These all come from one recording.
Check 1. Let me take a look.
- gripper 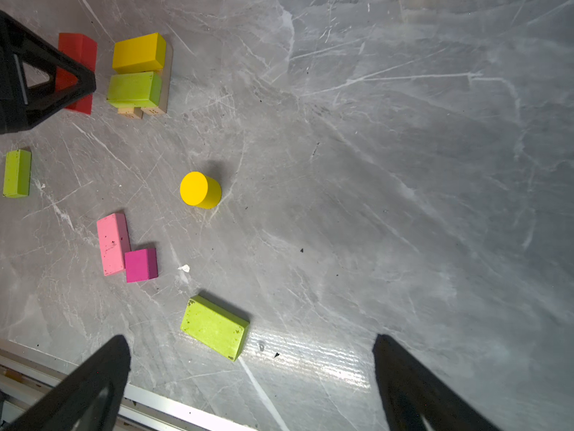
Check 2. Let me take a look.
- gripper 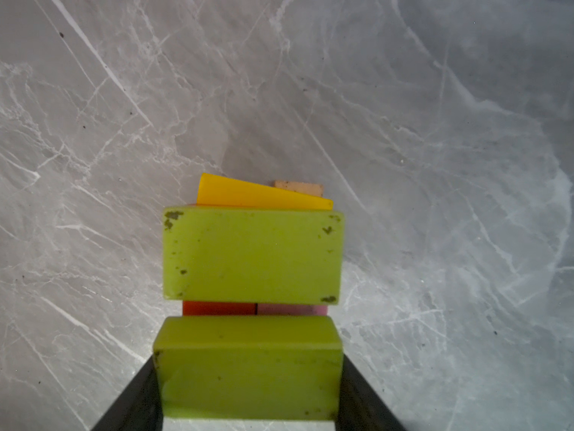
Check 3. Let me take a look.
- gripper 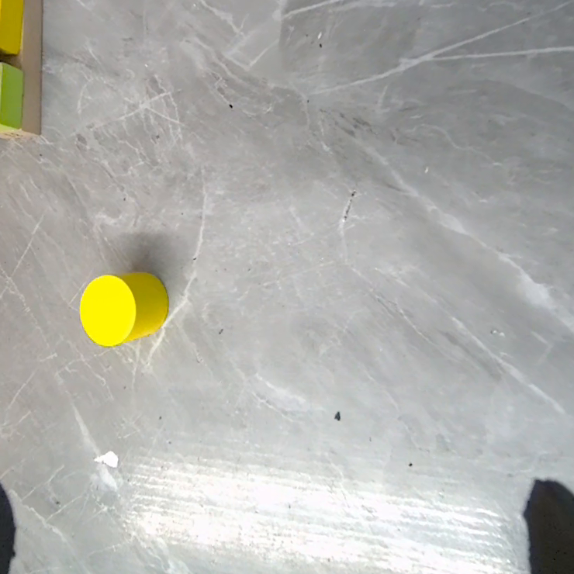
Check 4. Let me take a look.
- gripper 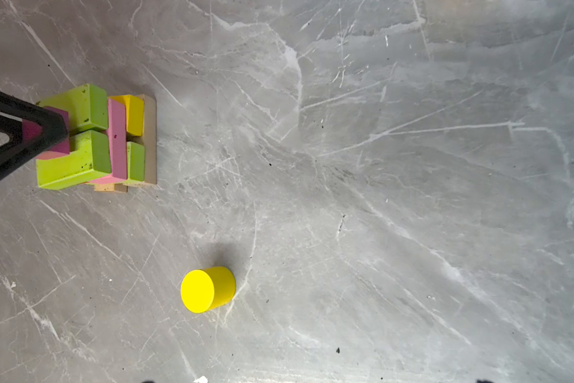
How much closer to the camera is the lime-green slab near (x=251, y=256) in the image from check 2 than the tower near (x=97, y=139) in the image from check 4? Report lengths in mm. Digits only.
156
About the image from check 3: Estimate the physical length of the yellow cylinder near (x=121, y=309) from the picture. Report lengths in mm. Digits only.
40
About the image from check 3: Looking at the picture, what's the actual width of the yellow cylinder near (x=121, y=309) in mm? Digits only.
29
